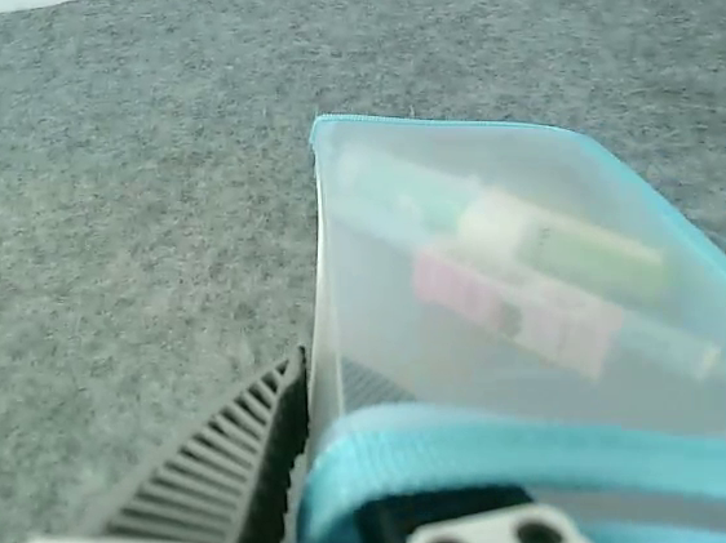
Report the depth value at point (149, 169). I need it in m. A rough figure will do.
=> Approximately 0.25 metres.
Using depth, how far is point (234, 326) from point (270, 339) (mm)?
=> Roughly 15 millimetres in a straight line.
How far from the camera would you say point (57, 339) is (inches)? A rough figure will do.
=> It's 8 inches away.
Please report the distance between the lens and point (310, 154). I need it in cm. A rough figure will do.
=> 25 centimetres from the camera.
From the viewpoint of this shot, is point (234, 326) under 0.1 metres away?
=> no
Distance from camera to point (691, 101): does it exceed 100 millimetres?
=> yes
